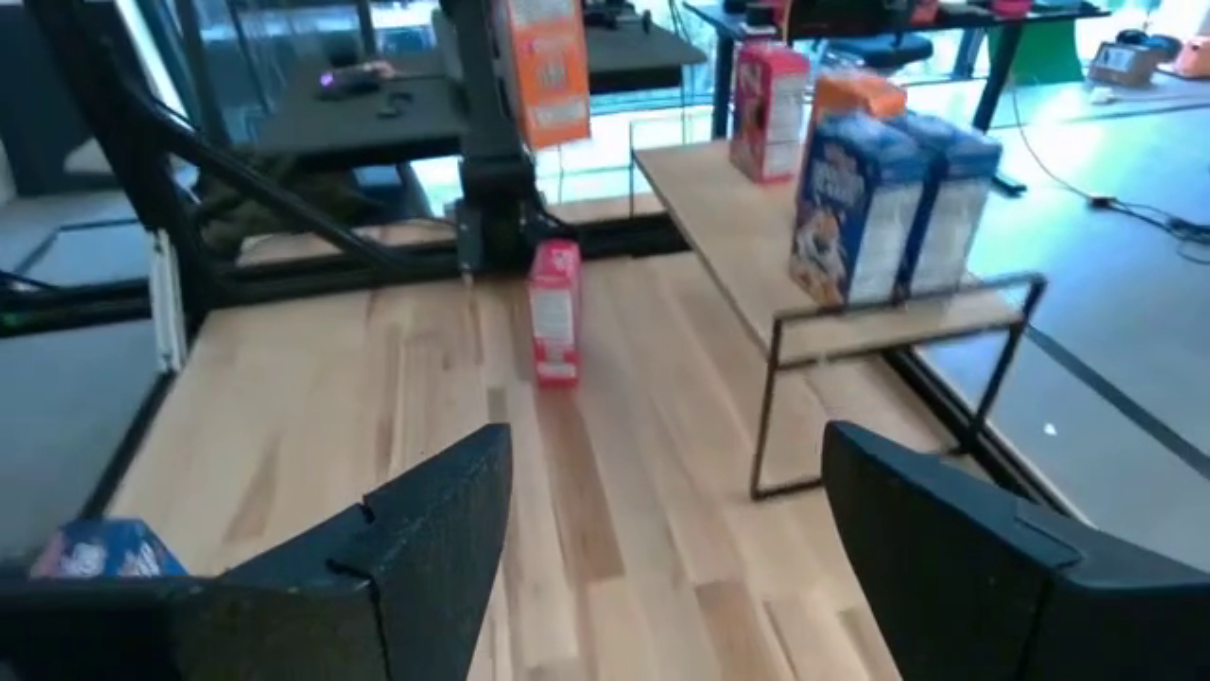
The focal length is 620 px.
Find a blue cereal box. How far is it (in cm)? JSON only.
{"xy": [863, 171], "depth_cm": 38.7}
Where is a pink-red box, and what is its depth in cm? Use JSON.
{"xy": [556, 261], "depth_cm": 56.1}
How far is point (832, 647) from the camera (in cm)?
40.5
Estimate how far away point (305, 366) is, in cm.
64.9
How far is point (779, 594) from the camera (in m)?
0.44
